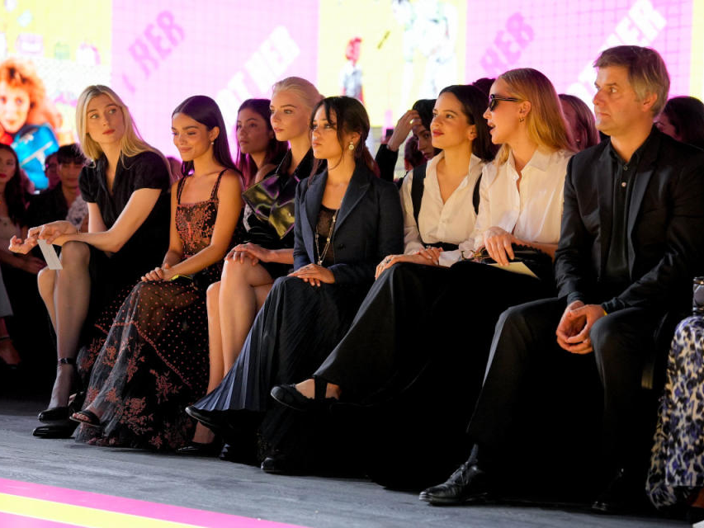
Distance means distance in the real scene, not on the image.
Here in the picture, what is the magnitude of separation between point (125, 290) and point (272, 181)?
934 mm

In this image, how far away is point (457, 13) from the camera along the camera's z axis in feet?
43.3

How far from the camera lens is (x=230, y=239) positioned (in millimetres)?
8860

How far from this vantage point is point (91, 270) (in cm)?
909

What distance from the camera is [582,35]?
12.0m

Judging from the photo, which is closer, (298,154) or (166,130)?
(298,154)

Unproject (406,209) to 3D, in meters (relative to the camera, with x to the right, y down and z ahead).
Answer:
(0.21, -0.20, 7.91)

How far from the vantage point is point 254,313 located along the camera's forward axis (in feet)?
26.6

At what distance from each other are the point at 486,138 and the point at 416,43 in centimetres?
585

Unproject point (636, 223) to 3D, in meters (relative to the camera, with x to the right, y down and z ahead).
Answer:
(0.86, -0.12, 6.27)

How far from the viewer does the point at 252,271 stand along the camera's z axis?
8.06 meters

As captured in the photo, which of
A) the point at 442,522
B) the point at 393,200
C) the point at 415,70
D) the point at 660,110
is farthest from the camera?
the point at 415,70

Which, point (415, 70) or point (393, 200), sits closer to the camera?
point (393, 200)

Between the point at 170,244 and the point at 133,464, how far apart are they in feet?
6.78

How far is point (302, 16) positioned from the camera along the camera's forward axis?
48.4 ft

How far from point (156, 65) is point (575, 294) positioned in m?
9.77

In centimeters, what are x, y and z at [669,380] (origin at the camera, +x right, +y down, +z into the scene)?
(86, 32, 563)

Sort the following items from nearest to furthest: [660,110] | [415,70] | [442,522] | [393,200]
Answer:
[442,522]
[660,110]
[393,200]
[415,70]

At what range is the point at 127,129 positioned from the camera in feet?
31.1

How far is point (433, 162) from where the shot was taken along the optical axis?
25.8 ft

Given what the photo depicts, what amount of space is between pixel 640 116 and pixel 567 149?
33.3 inches

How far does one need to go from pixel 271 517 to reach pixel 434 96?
8.30 meters

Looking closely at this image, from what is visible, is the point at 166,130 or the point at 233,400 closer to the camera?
the point at 233,400
